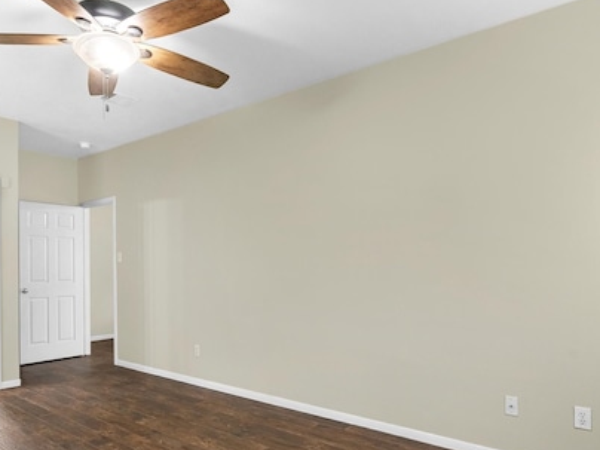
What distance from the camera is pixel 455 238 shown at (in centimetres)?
317

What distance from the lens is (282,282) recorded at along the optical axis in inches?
157

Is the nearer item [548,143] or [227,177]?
[548,143]

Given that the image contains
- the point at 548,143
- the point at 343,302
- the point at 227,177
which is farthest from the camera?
the point at 227,177

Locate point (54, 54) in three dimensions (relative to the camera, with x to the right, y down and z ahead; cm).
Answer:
(-174, -119, 315)

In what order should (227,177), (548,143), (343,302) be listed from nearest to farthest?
1. (548,143)
2. (343,302)
3. (227,177)

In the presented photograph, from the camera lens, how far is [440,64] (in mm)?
3331

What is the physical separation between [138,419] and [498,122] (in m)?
3.44

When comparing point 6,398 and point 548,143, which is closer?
point 548,143

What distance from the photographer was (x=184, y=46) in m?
3.17

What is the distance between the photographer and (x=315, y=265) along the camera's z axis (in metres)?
3.79

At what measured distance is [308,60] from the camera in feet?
11.4

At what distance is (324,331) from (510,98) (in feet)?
6.95

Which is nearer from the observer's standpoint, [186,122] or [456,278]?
[456,278]

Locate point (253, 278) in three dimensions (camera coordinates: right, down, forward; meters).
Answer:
(-0.45, 0.51, 4.18)

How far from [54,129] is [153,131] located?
108cm

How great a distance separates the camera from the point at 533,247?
9.51 ft

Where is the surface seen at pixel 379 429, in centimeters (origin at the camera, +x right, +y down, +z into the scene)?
(60, 157, 334)

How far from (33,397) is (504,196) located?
4334mm

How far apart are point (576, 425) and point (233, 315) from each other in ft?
9.19

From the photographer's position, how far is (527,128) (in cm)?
299

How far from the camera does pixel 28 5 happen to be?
2.58m

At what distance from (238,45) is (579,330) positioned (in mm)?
2814
